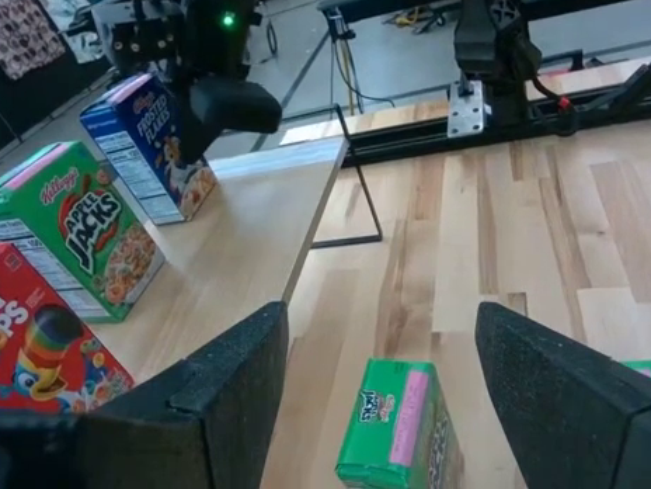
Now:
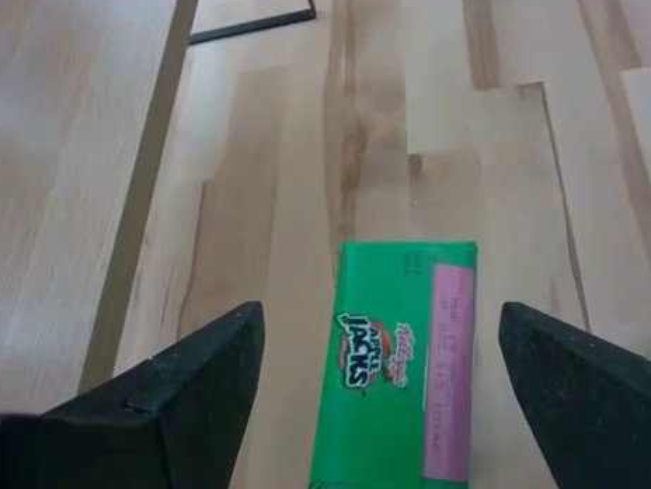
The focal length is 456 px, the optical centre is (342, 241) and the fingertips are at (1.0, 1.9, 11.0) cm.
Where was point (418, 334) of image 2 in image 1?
[397, 399]
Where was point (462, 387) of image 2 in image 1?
[413, 424]
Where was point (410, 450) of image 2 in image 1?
[384, 449]
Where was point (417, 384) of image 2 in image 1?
[392, 421]
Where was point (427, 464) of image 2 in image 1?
[391, 456]
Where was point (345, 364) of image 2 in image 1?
[361, 411]
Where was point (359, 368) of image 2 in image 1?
[367, 413]
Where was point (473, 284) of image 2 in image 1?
[427, 382]
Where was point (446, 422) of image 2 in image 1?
[404, 438]
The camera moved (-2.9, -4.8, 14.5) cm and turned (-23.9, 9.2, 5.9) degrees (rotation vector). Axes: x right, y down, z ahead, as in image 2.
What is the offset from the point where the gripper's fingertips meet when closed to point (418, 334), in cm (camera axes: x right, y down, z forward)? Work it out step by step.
In image 1: (397, 399)
Lens distortion: small
Corrected for the turn = (397, 399) rotated by (23.9, -9.2, -5.9) degrees = (327, 200)
Disparity in y = 200 − 334 = -134 px
Pixels from centre = 200 − 241 = -41 px
Depth = (focal length × move down − pixels from centre × move ahead) / disparity = (456 × (-4.8) − (-41) × 14.5) / (-134) = (-2188.8 − (-594.5)) / (-134) = -1594.3 / (-134) = 11.9 cm
Right of the camera = (x − centre x) × depth / focal length = (418 − 342) × 11.9 / 456 = 2.0 cm
Down from the camera = (y − centre y) × depth / focal length = (334 − 241) × 11.9 / 456 = 2.4 cm
Offset = (right, down, depth) − fingertips = (2.0, 2.4, 11.9) − (1.0, 1.9, 11.0) = (1.0, 0.5, 0.9) cm
Between the fingers? maybe
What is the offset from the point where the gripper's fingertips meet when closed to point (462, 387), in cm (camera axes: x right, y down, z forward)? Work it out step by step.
In image 1: (413, 424)
Lens distortion: small
Corrected for the turn = (413, 424) rotated by (23.9, -9.2, -5.9) degrees = (343, 220)
Disparity in y = 220 − 387 = -167 px
Pixels from centre = 220 − 241 = -21 px
Depth = (focal length × move down − pixels from centre × move ahead) / disparity = (456 × (-4.8) − (-21) × 14.5) / (-167) = (-2188.8 − (-304.5)) / (-167) = -1884.3 / (-167) = 11.3 cm
Right of the camera = (x − centre x) × depth / focal length = (462 − 342) × 11.3 / 456 = 3.0 cm
Down from the camera = (y − centre y) × depth / focal length = (387 − 241) × 11.3 / 456 = 3.6 cm
Offset = (right, down, depth) − fingertips = (3.0, 3.6, 11.3) − (1.0, 1.9, 11.0) = (2.0, 1.7, 0.3) cm
Between the fingers? maybe
